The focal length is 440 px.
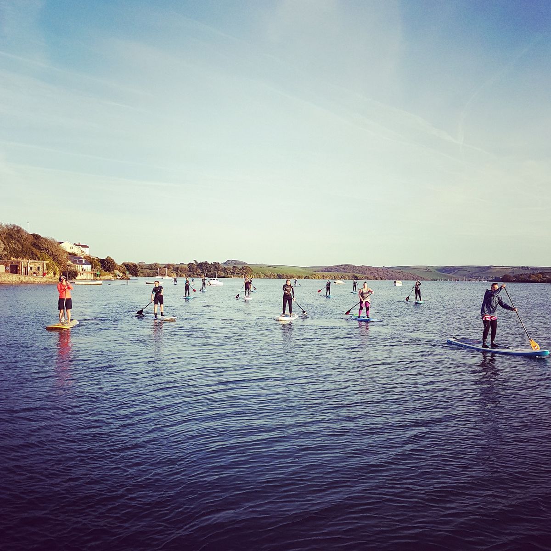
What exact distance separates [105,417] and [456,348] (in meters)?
19.7

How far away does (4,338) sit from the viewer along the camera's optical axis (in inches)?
976

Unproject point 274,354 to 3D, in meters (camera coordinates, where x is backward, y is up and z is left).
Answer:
(-21.47, -3.88, 0.06)

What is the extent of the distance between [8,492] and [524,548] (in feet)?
26.4

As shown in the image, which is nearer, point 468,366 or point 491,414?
point 491,414

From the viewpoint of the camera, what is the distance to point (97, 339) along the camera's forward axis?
25.3 m

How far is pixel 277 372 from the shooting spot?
17.3 metres

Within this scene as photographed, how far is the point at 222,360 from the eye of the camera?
19.6 m

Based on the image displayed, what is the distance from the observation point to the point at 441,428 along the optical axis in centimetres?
1097

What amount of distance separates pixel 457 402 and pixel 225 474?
8.25 m

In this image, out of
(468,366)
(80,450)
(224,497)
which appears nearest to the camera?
(224,497)

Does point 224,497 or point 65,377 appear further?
point 65,377

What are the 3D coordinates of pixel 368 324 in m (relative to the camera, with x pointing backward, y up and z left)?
(-36.12, -4.06, -7.67)

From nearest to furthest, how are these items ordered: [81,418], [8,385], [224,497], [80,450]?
[224,497], [80,450], [81,418], [8,385]

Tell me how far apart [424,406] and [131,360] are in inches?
498

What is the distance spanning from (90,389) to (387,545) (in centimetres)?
1087

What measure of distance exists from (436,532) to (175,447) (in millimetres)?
5441

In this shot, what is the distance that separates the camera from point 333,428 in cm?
1080

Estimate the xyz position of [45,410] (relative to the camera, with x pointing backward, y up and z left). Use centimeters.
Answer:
(-1177, -364, 621)

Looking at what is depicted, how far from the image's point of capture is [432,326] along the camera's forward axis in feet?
120

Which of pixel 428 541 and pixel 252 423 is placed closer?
pixel 428 541

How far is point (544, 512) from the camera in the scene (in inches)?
278

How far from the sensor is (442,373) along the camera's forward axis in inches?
696
